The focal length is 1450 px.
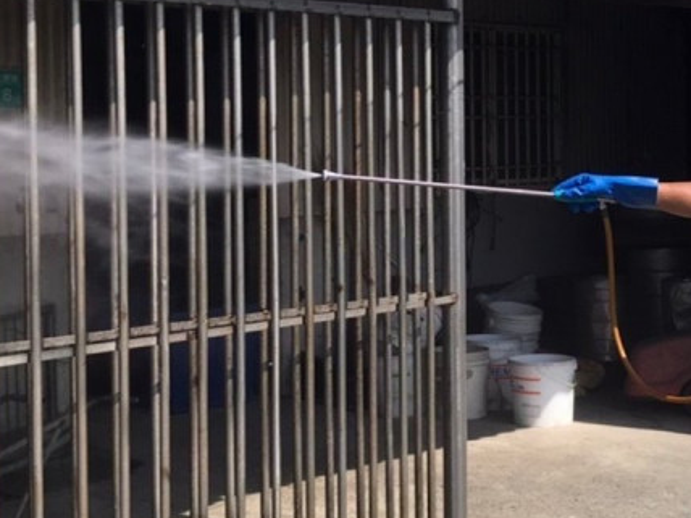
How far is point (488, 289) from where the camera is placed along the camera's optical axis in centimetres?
1052

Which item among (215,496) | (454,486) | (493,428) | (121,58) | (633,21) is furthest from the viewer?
(633,21)

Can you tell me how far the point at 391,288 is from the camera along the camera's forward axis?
5.99 m

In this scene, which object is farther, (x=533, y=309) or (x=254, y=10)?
(x=533, y=309)

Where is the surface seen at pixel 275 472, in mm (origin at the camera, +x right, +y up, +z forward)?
(-249, -765, 5264)

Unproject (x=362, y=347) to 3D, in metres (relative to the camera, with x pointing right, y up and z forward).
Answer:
(0.07, -0.34, 5.56)

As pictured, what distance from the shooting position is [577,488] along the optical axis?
7.47 m

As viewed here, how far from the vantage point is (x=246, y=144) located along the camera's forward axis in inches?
363

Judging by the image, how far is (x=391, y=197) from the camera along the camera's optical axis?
19.2ft

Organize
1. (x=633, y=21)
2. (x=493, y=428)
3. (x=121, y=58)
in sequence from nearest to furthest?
1. (x=121, y=58)
2. (x=493, y=428)
3. (x=633, y=21)

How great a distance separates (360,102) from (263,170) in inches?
28.0

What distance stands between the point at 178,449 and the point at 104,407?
2.08 feet

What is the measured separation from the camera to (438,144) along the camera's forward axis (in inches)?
264

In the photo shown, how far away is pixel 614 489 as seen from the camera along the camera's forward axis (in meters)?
7.45

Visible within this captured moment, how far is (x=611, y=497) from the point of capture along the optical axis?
23.9 feet

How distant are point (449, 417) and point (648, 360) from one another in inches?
143

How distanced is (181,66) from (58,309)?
205cm

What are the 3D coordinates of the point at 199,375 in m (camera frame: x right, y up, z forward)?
(-0.50, -0.40, 5.03)

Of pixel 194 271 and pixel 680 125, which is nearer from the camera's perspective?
pixel 194 271

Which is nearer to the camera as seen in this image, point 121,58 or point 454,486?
point 121,58

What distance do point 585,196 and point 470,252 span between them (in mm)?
5548

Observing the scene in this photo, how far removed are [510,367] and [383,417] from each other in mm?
2266

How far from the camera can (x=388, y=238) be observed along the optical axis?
19.0 feet
